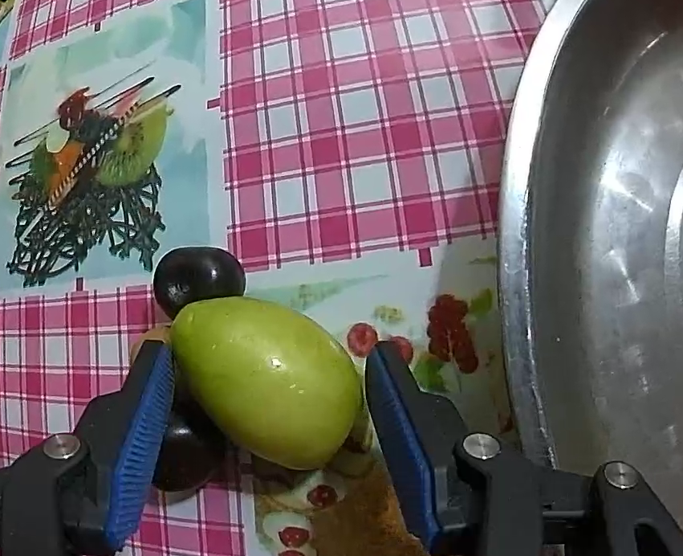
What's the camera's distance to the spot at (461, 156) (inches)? Seen from the camera, the spot at (461, 156) lies at a depth of 5.7 inches.
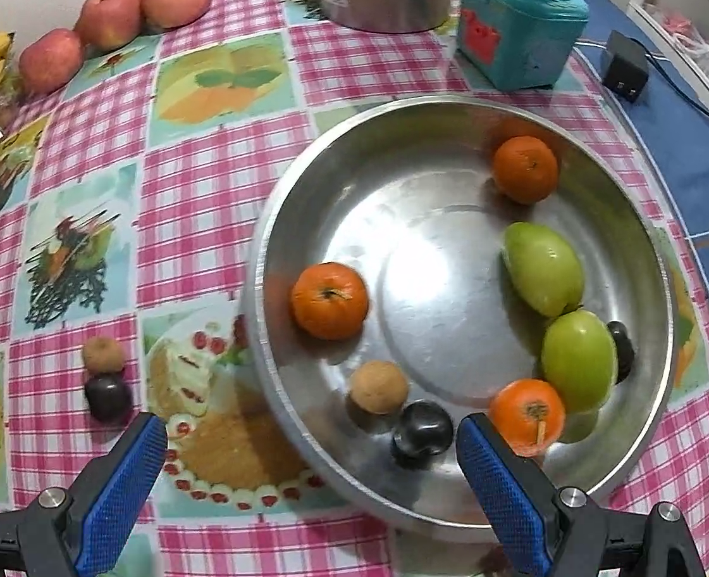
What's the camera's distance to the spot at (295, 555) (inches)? Seen from the camera, the spot at (295, 555) lies at a depth of 6.2 inches.
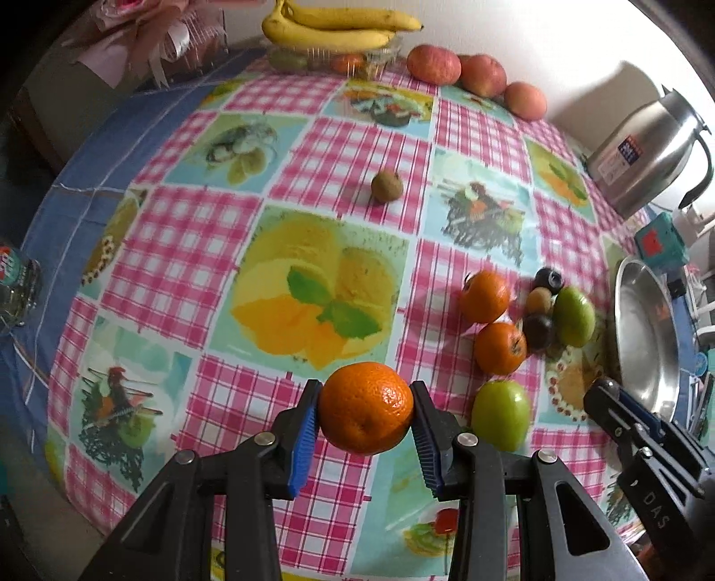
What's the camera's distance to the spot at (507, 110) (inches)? Seen from the camera, the spot at (507, 110) lies at a depth of 11.8 inches.
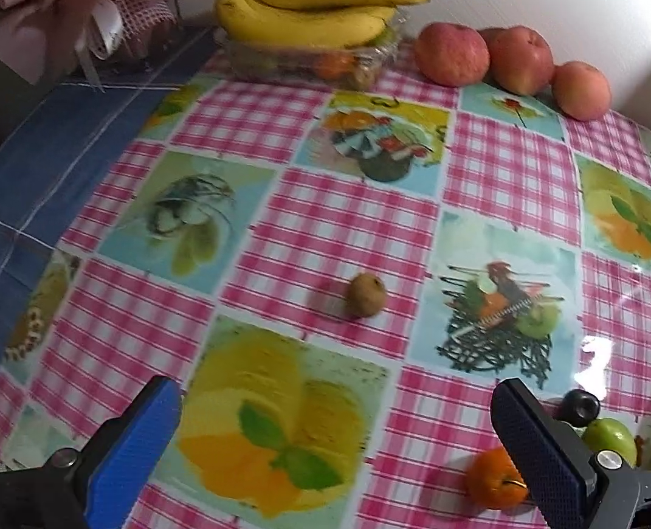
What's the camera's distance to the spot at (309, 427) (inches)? Seen from the camera, the spot at (309, 427) lies at a depth of 7.8 inches.
